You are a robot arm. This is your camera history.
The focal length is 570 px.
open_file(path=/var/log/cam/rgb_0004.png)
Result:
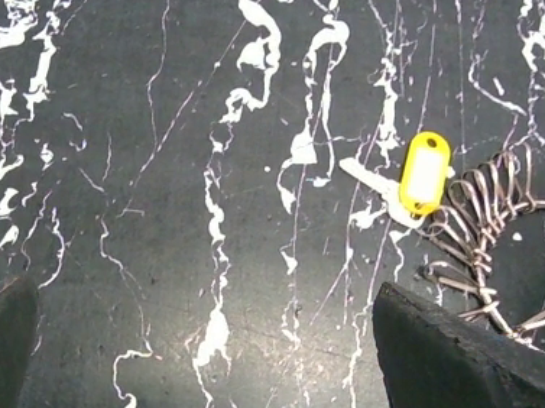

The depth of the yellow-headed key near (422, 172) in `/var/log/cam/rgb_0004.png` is 12 in.
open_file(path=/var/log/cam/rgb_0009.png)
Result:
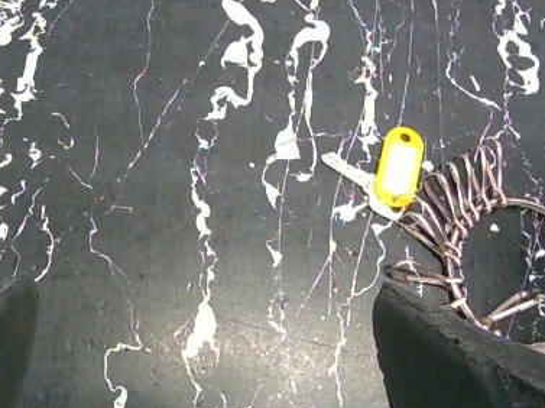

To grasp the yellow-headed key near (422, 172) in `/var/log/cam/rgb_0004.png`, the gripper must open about 1 in.
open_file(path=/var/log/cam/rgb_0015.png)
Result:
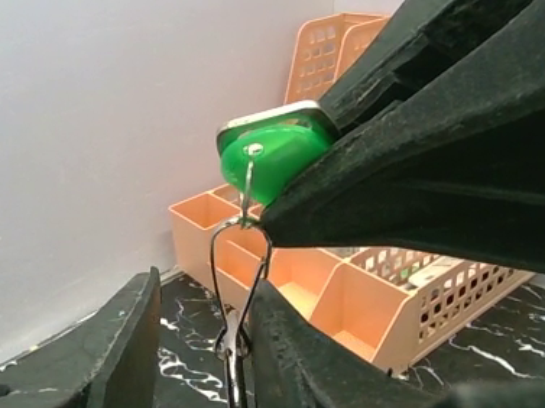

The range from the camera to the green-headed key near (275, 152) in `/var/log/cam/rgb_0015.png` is 4 in.
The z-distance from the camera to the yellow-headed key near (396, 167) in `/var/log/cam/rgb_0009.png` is 12 in.
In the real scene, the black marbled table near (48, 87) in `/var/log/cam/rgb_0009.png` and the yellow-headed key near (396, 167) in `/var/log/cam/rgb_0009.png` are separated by 8 in, point to point.
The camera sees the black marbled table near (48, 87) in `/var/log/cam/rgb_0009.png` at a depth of 12 in.
